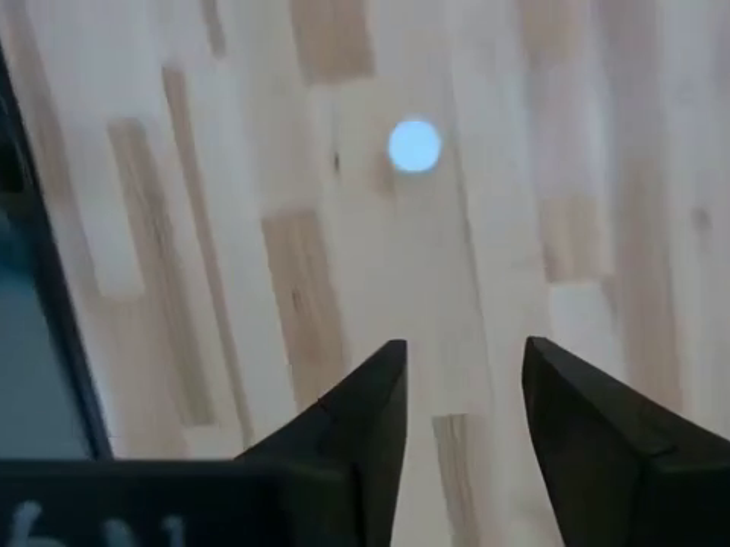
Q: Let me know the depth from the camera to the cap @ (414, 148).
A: Approx. 9.9 inches
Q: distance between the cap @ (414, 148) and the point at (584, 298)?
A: Approx. 6.1 inches
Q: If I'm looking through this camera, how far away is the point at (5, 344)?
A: Approx. 14.8 inches
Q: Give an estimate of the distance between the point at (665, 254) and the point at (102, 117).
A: Approx. 14.7 inches
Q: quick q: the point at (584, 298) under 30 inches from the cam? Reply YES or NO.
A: YES
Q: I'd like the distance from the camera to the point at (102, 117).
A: Approx. 13.4 inches
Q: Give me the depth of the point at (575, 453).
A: Approx. 2.9 inches
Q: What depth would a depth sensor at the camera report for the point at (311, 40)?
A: Approx. 12.3 inches
